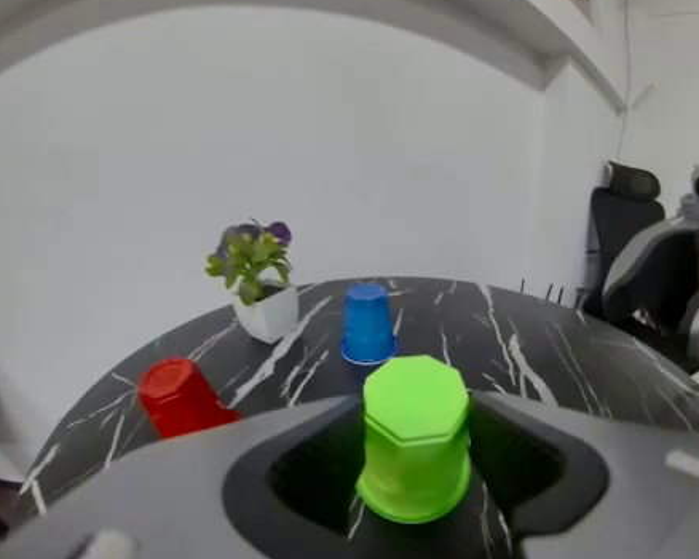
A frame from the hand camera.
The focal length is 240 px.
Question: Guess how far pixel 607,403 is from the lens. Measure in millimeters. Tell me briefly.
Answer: 142 millimetres.

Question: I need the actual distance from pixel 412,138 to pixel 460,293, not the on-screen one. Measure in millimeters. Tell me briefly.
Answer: Close to 393 millimetres.

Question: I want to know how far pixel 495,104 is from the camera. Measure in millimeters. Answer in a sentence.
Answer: The camera is 540 millimetres from pixel 495,104.

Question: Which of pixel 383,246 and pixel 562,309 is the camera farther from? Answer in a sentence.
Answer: Pixel 383,246 is the more distant one.

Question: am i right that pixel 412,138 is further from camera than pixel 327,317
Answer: yep

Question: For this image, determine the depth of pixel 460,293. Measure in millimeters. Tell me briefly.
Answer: Looks like 430 millimetres.

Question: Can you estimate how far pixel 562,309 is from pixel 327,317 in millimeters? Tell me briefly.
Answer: 421 millimetres or so.

